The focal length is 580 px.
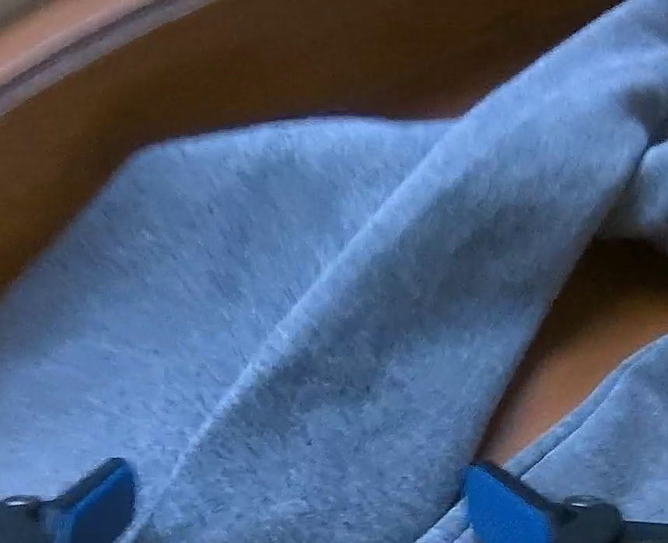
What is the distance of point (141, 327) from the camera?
20.9 cm

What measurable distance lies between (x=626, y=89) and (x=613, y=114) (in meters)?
0.018

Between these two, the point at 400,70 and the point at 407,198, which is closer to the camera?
the point at 407,198

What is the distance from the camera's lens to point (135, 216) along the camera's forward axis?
0.719 feet

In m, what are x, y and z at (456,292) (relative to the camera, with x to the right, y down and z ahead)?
(0.039, 0.006, 0.179)

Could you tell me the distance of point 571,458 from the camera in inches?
6.20

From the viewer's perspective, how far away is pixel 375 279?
174 mm

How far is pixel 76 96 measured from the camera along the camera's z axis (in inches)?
8.35

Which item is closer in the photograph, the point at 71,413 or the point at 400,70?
the point at 71,413

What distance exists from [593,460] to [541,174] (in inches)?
3.59

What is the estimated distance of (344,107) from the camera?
288 millimetres

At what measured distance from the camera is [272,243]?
21.2cm

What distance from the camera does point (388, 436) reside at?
166 millimetres

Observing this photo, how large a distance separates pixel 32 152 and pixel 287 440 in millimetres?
155

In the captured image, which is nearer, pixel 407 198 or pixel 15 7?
pixel 407 198

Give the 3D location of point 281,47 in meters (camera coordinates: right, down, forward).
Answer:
(-0.023, -0.103, 0.251)

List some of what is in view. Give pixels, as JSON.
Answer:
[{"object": "grey sweatshirt", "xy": [302, 296]}]

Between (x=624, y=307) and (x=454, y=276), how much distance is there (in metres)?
0.075
